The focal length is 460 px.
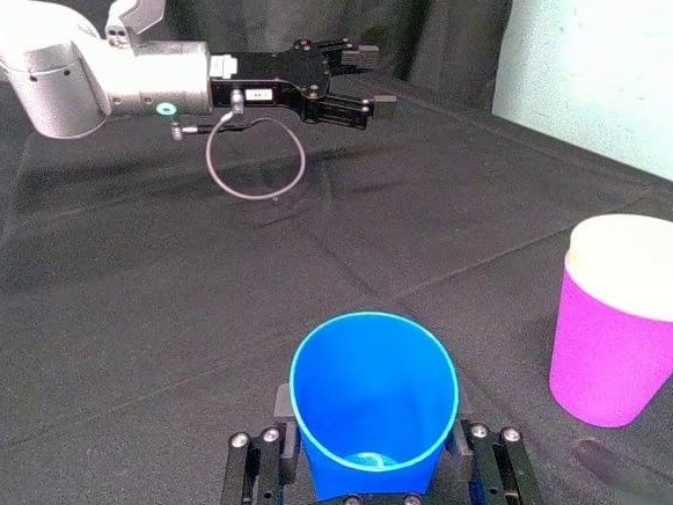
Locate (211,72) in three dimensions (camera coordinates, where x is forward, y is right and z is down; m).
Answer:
(0.360, -0.099, -0.142)

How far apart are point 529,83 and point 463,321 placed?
75.7 cm

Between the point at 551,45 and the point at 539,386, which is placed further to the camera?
the point at 551,45

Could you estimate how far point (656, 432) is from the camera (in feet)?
0.732

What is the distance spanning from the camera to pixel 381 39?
80.5 centimetres

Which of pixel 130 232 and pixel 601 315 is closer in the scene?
pixel 601 315

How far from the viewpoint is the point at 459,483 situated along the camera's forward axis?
201mm

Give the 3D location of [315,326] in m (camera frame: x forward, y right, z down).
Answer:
(0.299, -0.014, 0.048)

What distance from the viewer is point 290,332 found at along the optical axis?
29.5 centimetres

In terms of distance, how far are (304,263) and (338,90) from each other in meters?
0.494

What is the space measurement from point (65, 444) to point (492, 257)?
303mm

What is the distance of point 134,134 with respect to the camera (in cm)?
62.1

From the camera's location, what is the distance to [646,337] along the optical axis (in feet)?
0.593

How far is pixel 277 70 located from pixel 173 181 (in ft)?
0.631

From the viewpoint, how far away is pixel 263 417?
0.242 meters

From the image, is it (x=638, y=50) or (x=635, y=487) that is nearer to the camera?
(x=635, y=487)

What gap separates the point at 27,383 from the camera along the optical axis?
0.269m
